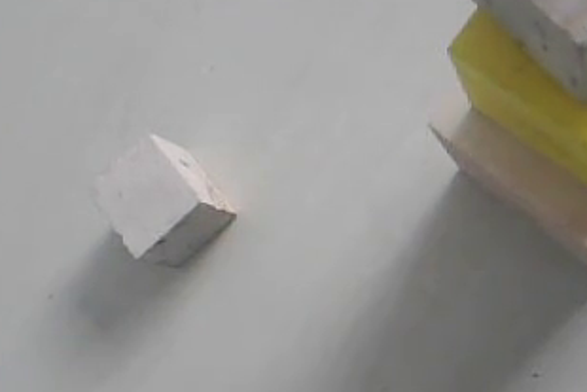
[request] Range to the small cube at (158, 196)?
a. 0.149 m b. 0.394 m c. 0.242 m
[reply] b
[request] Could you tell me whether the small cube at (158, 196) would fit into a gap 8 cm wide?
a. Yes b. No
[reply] a
